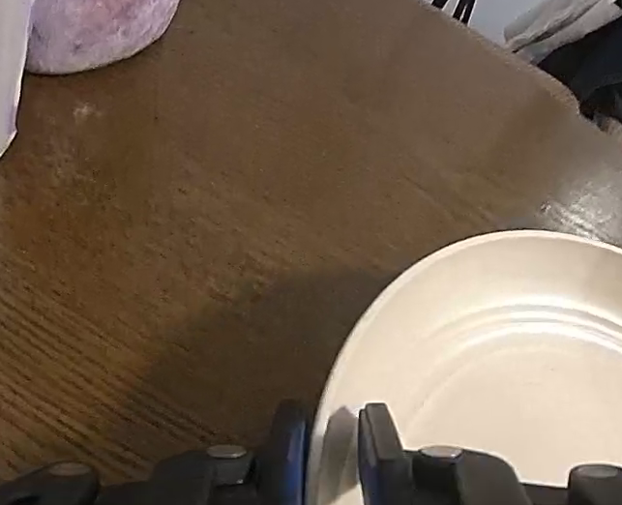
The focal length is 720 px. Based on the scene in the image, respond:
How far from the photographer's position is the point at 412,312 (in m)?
0.188

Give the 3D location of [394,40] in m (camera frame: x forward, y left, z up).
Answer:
(0.366, -0.043, 0.111)

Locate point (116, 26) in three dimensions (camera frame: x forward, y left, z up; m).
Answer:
(0.249, 0.071, 0.082)

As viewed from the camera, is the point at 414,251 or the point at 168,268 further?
the point at 414,251

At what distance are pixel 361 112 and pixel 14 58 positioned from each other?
0.168 metres

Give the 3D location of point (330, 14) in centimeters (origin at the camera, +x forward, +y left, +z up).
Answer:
(35.6, -0.9, 12.1)

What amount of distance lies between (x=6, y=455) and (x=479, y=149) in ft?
0.831

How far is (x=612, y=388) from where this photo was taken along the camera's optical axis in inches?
8.74

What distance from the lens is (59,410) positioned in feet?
0.621

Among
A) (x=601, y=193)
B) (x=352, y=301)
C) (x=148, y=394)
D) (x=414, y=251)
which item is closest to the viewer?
(x=148, y=394)

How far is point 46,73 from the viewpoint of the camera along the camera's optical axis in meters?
0.252

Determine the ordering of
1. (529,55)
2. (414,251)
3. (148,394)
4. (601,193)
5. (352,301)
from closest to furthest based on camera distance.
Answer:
(148,394), (352,301), (414,251), (601,193), (529,55)

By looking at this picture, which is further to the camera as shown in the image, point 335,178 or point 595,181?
point 595,181

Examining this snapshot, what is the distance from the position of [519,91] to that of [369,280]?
0.191 m

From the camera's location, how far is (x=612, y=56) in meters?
1.015

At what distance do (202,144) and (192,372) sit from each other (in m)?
0.094

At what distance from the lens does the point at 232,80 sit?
295 mm

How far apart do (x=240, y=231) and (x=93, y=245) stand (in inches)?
2.08

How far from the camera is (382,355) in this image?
0.181 meters

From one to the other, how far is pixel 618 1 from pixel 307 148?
0.909 m

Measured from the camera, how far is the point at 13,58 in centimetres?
18.9

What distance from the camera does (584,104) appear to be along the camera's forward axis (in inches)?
41.76

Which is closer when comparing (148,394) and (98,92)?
(148,394)
